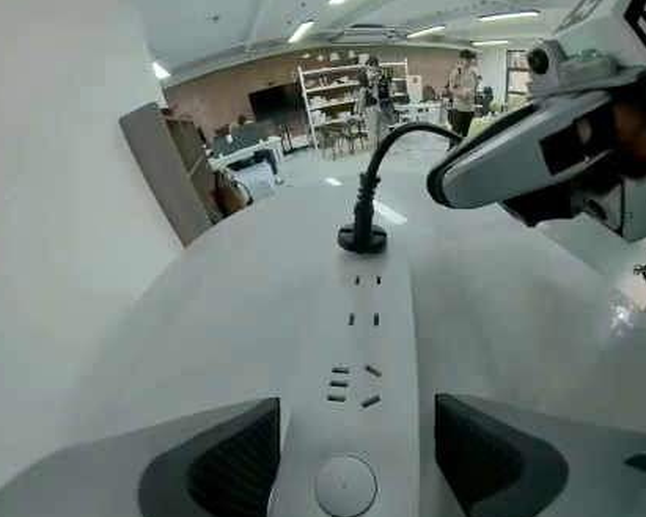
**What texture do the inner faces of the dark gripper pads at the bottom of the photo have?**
A ridged, grid-like texture

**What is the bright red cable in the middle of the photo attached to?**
The cable is black, not red, and it runs from a plug in the power strip.

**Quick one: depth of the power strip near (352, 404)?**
About 8.4cm.

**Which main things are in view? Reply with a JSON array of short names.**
["power strip", "black plug and cable", "gripper fingers", "grey robot arm", "white table", "shelving unit", "people", "dark screen", "ceiling lights"]

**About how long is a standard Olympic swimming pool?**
An Olympic swimming pool is 50 metres long.

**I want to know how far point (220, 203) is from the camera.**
Approximately 103.7cm.

